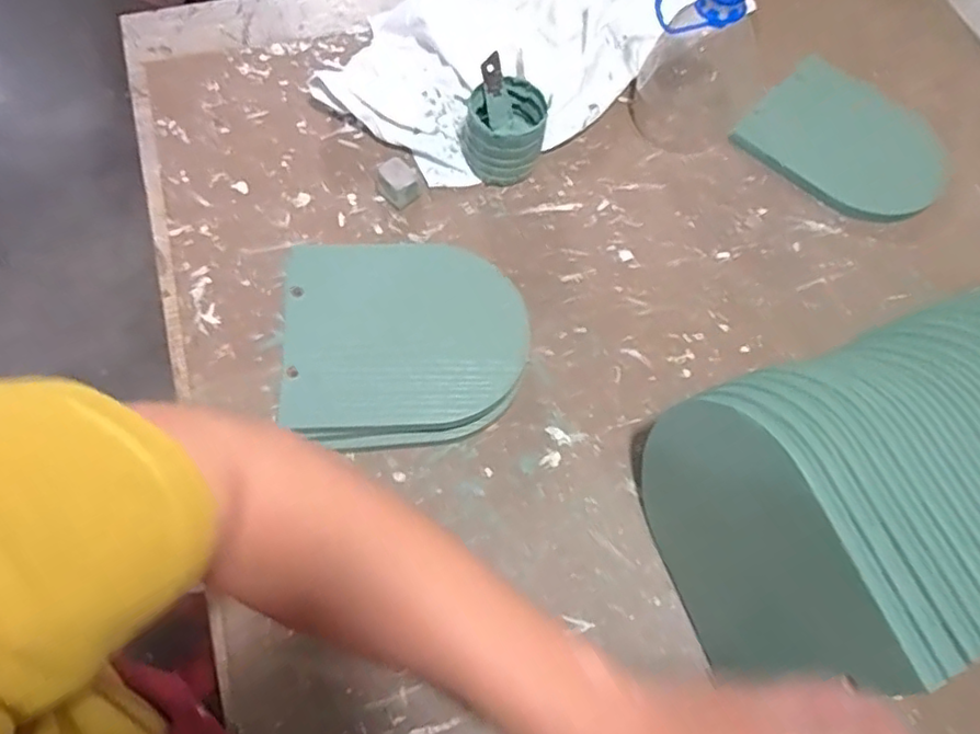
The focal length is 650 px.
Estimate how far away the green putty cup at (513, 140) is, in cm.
54.9
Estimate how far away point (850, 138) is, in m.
0.598
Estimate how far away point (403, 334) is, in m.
0.461
